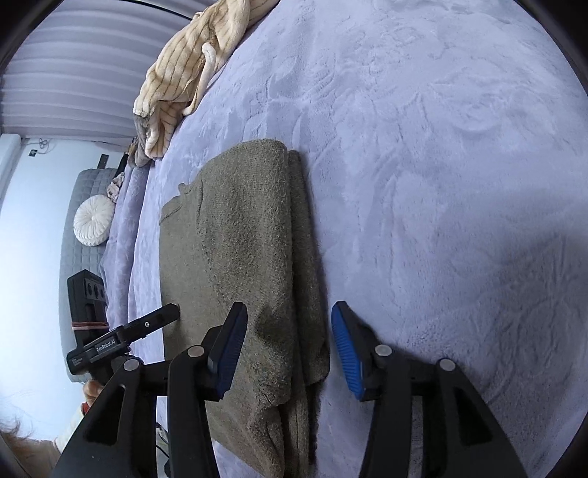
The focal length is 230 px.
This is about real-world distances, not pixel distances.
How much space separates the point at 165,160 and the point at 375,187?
0.438 meters

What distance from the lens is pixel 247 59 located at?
230 mm

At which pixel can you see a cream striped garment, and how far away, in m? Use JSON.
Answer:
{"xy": [183, 81], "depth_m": 0.326}

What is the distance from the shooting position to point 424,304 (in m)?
0.081

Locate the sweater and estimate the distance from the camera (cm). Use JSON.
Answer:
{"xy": [246, 250], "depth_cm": 14.0}

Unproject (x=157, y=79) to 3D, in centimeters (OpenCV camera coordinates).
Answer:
(-26.9, -34.0, 29.5)

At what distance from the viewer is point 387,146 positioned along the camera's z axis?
0.098 metres

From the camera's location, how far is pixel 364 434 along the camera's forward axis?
8.7 cm

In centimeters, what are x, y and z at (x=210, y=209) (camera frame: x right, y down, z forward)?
(-6.5, -3.2, 17.2)

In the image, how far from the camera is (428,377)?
6.2 cm

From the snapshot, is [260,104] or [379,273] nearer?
[379,273]

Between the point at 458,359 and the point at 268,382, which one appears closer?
the point at 458,359

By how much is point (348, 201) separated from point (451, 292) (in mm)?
68

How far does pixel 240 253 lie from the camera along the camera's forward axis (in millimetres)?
144

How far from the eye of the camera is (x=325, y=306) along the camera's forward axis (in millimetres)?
117

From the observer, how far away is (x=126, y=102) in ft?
3.741

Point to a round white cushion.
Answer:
(93, 220)

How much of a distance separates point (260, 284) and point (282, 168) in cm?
7.1

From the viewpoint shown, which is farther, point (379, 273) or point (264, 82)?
point (264, 82)

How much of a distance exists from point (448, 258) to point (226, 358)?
9.9 centimetres
